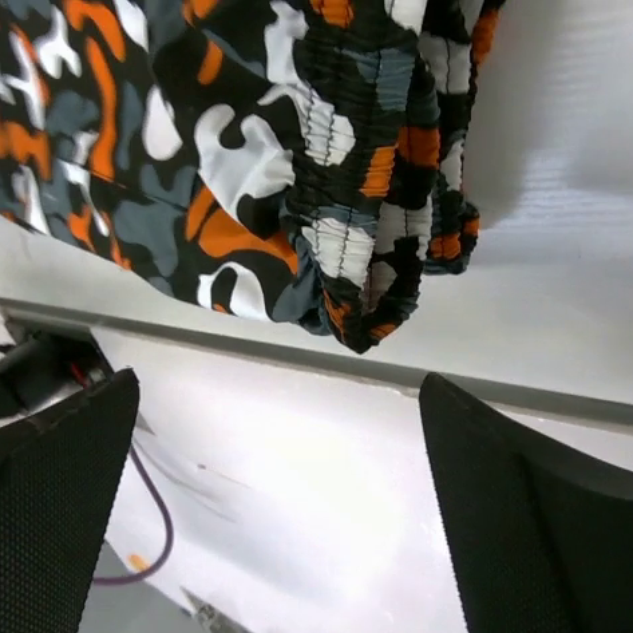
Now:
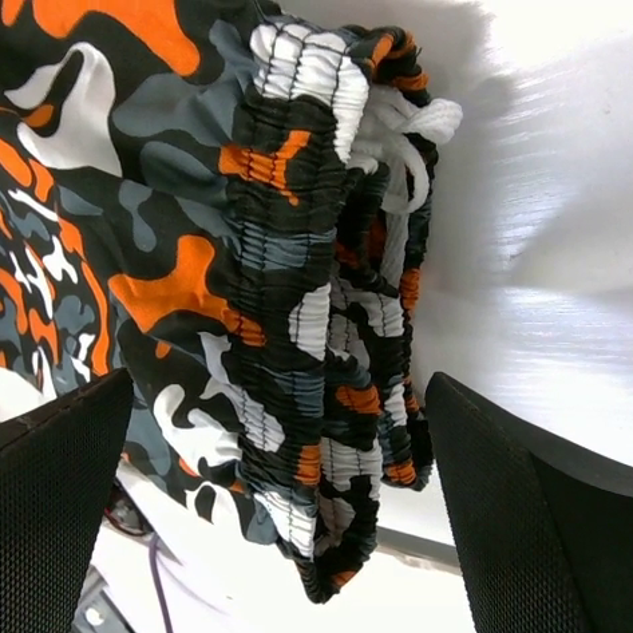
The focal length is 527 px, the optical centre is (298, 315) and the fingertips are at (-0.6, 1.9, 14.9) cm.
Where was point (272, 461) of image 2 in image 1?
[333, 176]
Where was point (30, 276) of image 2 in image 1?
[12, 79]
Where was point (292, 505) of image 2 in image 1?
[349, 227]
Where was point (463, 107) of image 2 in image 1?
out of view
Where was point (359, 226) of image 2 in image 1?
out of view
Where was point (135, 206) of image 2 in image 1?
out of view
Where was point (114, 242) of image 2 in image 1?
out of view
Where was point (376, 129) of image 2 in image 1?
out of view
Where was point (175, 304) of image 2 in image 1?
out of view
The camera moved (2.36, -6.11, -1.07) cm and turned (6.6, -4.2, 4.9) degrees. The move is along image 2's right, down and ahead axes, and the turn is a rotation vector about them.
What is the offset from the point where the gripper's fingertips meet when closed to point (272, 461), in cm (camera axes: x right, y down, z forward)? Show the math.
Match in image 1: (333, 176)
Lens distortion: small
Without the rotation = (333, 176) rotated by (-6.6, 4.2, -4.9) degrees = (361, 234)
Disparity in y = 234 - 461 = -227 px
Pixels from centre = 234 - 315 = -81 px
Depth = (focal length * move down - pixels from centre * move ahead) / disparity = (527 * (-6.11) - (-81) * (-1.07)) / (-227) = (-3219.97 - 86.67) / (-227) = -3306.64 / (-227) = 14.6 cm
Right of the camera = (x - centre x) * depth / focal length = (272 - 298) * 14.6 / 527 = -0.7 cm
Down from the camera = (y - centre y) * depth / focal length = (461 - 315) * 14.6 / 527 = 4.0 cm
From the fingertips = (right, down, depth) - fingertips = (-0.7, 4.0, 14.6) - (-0.6, 1.9, 14.9) = (-0.1, 2.1, -0.3) cm
Would closing now pinch that exact spot? maybe
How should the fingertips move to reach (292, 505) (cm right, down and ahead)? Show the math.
Match in image 1: (349, 227)
Lens distortion: small
Without the rotation = (349, 227) rotated by (-6.6, 4.2, -4.9) degrees = (382, 282)
Disparity in y = 282 - 505 = -223 px
Pixels from centre = 282 - 315 = -33 px
Depth = (focal length * move down - pixels from centre * move ahead) / disparity = (527 * (-6.11) - (-33) * (-1.07)) / (-223) = (-3219.97 - 35.31) / (-223) = -3255.28 / (-223) = 14.6 cm
Right of the camera = (x - centre x) * depth / focal length = (292 - 298) * 14.6 / 527 = -0.2 cm
Down from the camera = (y - centre y) * depth / focal length = (505 - 315) * 14.6 / 527 = 5.3 cm
From the fingertips = (right, down, depth) - fingertips = (-0.2, 5.3, 14.6) - (-0.6, 1.9, 14.9) = (0.4, 3.4, -0.3) cm
Would closing now pinch that exact spot? no
